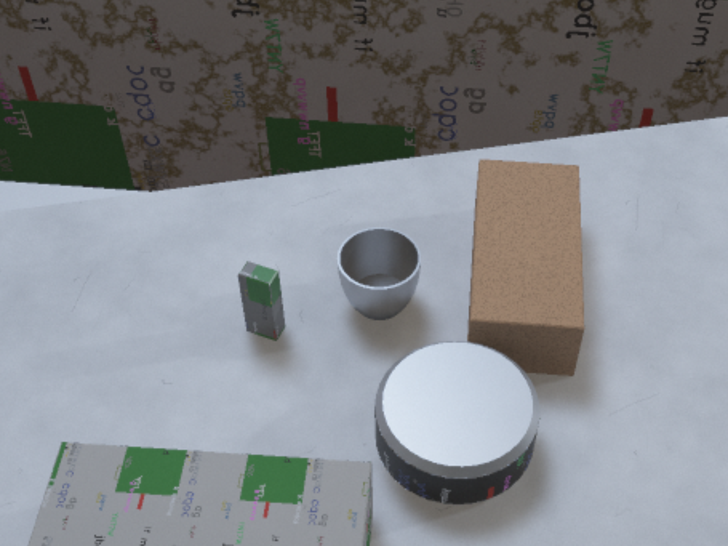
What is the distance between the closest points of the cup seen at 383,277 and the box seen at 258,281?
Around 34 mm.
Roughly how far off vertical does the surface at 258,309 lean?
Around 0 degrees.
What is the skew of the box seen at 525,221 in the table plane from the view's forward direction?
Around 7 degrees.
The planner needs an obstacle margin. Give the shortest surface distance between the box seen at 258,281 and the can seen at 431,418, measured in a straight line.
Around 77 mm.
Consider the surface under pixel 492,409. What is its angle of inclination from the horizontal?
Around 0 degrees.
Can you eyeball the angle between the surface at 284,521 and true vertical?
Around 90 degrees.
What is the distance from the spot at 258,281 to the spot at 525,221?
Around 158 mm.
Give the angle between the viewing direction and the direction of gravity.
Around 42 degrees.
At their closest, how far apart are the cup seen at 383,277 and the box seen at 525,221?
Around 30 mm.
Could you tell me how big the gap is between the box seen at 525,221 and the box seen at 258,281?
Around 106 mm.
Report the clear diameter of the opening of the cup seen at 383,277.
Around 45 mm.
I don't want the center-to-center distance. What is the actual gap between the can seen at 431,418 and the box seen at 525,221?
Around 5 mm.
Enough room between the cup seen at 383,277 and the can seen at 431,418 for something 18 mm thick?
Yep.
